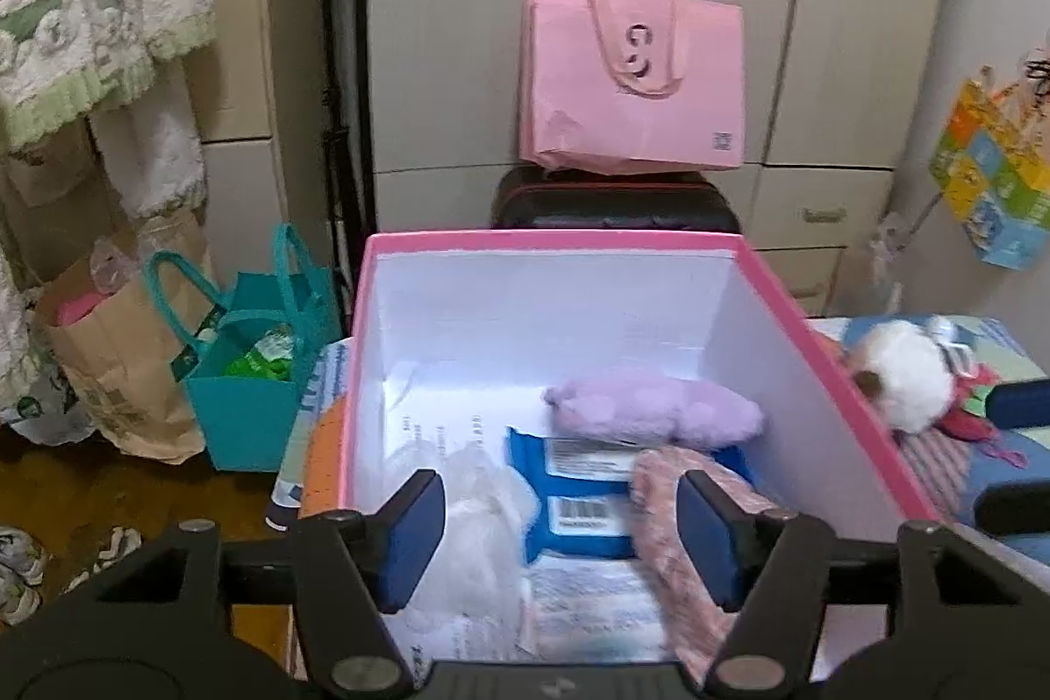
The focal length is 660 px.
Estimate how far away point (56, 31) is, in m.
0.52
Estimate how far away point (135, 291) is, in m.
0.81
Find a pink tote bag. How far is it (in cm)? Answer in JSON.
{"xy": [635, 80], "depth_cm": 88.0}
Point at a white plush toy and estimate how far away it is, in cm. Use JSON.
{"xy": [907, 374], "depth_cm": 35.7}
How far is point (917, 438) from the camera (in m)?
0.39
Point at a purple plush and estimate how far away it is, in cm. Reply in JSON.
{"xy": [653, 409], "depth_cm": 30.9}
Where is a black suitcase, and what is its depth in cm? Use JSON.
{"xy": [617, 211], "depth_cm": 91.3}
